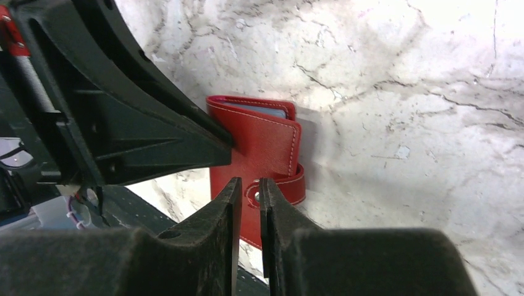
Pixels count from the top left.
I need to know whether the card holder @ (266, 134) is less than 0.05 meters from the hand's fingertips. Yes
